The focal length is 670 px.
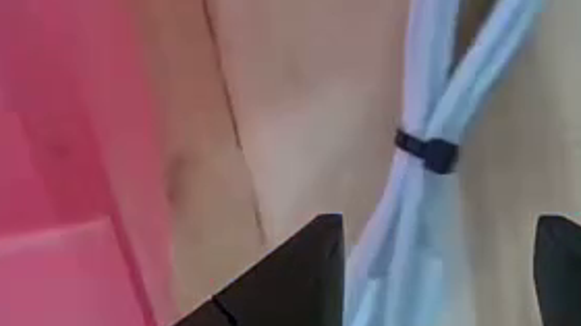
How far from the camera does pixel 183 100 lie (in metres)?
0.134

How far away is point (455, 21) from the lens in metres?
0.125

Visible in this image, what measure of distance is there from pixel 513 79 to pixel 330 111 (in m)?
0.039

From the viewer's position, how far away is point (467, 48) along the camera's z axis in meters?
0.129

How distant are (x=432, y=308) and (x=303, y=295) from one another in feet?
0.255

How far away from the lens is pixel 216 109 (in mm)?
135

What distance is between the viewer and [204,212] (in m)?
0.142

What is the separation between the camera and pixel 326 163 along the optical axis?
0.140 metres

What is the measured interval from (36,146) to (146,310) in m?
0.037

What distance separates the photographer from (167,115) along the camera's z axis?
0.134 meters

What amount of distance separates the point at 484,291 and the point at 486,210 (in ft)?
0.069

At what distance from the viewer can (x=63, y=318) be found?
0.129 meters

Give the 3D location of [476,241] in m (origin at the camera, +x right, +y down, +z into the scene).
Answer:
(0.042, 0.018, 0.150)

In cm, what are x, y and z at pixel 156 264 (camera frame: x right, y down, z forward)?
(-2.5, 1.9, 13.5)

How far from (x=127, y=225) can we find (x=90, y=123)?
2.0 centimetres

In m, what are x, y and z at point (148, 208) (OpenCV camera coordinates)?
(-0.027, 0.009, 0.135)

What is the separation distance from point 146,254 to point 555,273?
0.254 feet

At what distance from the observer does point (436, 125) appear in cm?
12.8
